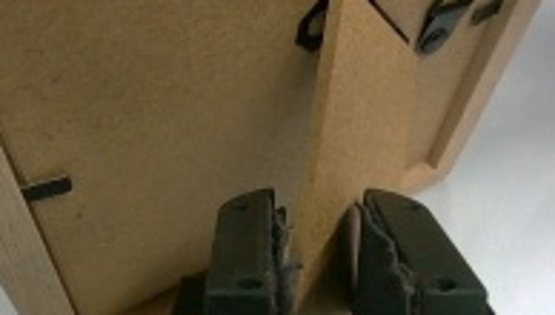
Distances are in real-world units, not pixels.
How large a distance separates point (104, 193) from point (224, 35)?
0.099 feet

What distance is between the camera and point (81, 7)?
0.080 m

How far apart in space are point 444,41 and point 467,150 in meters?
0.074

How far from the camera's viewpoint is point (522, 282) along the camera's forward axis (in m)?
0.170

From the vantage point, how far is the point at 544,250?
176 millimetres

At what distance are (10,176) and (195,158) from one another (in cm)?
3.1

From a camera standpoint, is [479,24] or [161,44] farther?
[479,24]

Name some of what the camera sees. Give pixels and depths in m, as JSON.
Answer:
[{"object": "brown fibreboard easel stand", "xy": [347, 138], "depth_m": 0.097}]

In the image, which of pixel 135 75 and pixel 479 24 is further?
pixel 479 24

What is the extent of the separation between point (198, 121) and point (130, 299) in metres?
0.054

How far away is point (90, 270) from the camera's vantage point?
11.4 cm

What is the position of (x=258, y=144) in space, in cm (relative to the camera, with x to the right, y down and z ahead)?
(-0.3, -0.2, 10.8)

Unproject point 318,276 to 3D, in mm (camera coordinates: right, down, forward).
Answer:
(6, 17, 88)

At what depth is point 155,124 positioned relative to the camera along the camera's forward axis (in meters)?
0.095

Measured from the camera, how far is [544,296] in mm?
168

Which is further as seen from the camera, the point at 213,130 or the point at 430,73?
the point at 430,73

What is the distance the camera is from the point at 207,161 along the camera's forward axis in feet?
0.339

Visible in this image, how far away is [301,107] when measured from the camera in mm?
109
